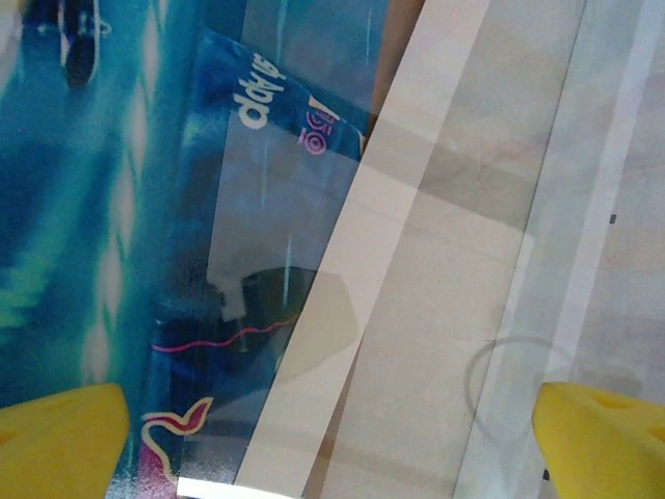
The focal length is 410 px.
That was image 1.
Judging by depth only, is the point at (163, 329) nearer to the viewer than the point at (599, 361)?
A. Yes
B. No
A
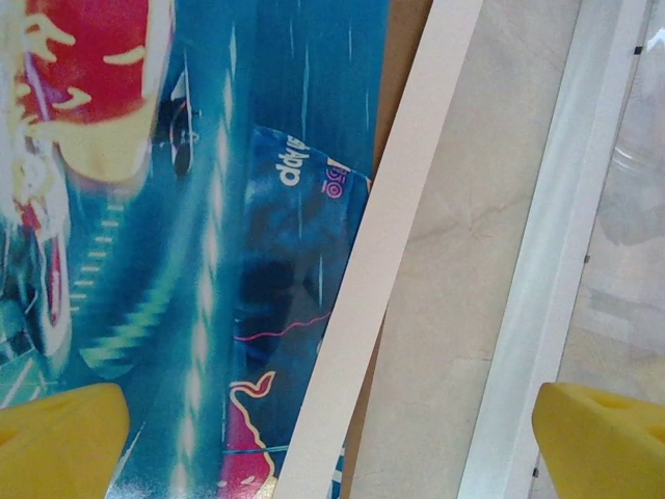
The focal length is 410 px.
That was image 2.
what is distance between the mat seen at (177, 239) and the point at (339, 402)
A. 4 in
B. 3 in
A
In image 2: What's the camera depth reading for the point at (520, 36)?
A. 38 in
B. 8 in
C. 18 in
B
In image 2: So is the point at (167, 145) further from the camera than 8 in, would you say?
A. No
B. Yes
A
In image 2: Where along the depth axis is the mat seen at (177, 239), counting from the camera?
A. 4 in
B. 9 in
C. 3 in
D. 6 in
D
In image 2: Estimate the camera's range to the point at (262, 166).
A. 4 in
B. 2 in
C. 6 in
C
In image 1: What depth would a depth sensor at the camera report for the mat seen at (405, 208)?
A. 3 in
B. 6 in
B
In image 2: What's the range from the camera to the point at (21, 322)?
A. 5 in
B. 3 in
A
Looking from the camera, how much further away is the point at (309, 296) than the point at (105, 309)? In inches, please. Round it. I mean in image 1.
1 in.
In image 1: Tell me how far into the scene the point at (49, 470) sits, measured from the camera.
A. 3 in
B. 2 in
A
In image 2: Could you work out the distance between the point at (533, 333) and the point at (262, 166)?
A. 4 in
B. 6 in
B
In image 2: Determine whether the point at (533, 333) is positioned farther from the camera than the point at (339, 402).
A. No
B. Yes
B
